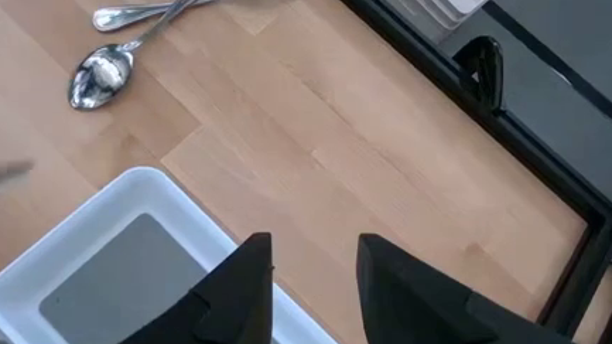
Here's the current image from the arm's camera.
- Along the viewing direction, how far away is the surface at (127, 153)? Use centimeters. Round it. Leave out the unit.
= 34
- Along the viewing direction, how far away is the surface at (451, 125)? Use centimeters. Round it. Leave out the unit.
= 44
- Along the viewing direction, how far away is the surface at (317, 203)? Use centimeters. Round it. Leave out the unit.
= 37
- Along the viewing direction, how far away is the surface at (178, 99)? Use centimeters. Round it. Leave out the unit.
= 37
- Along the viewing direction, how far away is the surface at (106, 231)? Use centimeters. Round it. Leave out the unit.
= 31
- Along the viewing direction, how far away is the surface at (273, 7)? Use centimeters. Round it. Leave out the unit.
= 42
